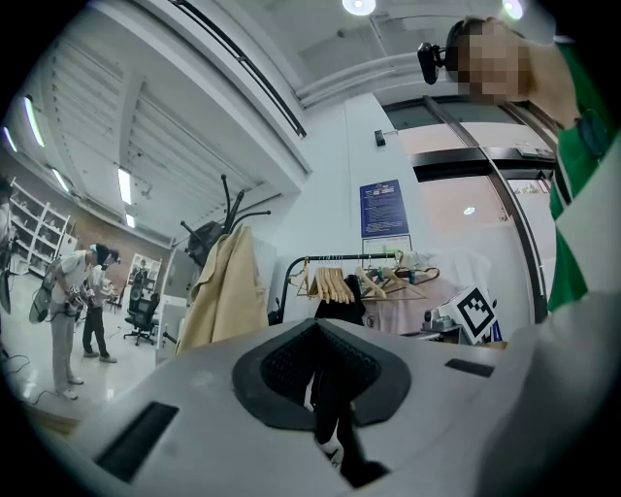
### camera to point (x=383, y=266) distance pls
68.9 cm.

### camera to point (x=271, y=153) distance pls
111.1 cm.

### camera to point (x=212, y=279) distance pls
35.6 cm.

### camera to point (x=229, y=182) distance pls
177.3 cm.

